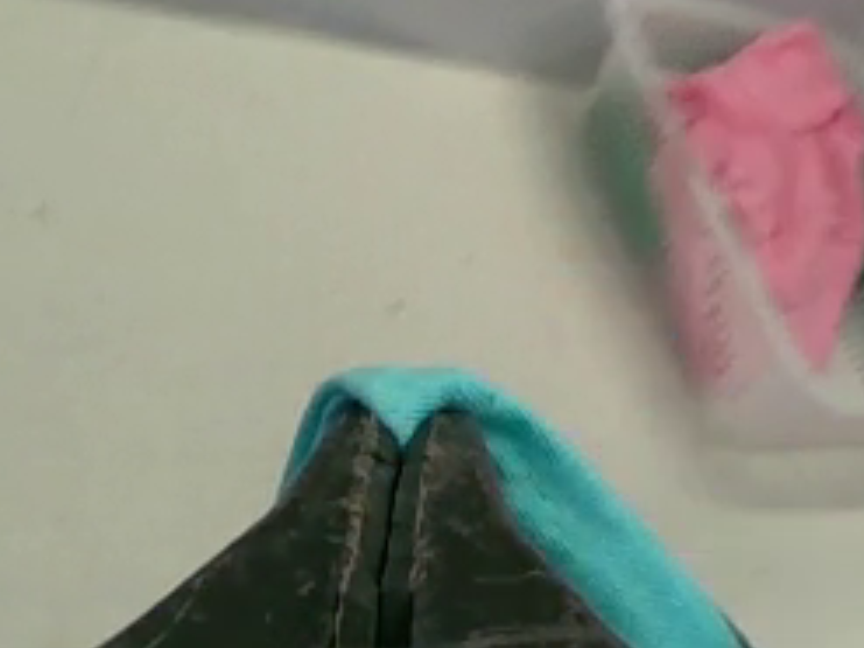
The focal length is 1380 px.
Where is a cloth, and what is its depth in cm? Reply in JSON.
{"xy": [774, 120], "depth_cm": 96.7}
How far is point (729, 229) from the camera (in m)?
0.83
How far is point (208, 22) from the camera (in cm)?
86.6
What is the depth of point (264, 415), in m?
0.70
